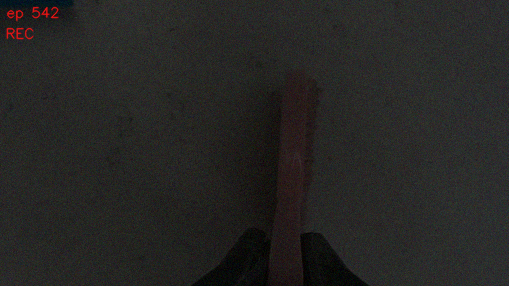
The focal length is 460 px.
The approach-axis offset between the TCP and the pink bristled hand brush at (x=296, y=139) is 3.9 cm.
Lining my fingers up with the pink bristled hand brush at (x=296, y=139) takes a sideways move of 0.5 cm right.
